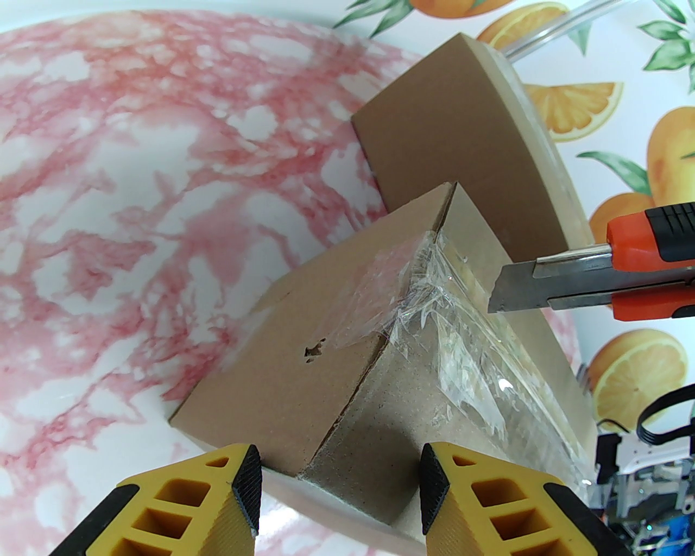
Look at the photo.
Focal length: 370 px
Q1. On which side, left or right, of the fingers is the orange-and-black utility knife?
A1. Right.

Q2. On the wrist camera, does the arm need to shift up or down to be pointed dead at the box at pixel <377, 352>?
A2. Up.

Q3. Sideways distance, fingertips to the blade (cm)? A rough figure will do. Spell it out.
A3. Right by five centimetres.

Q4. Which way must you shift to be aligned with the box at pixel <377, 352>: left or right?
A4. Right.

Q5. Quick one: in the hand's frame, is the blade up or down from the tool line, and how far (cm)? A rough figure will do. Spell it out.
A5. Up by four centimetres.

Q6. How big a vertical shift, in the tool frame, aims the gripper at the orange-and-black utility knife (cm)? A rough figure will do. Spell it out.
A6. Up by six centimetres.

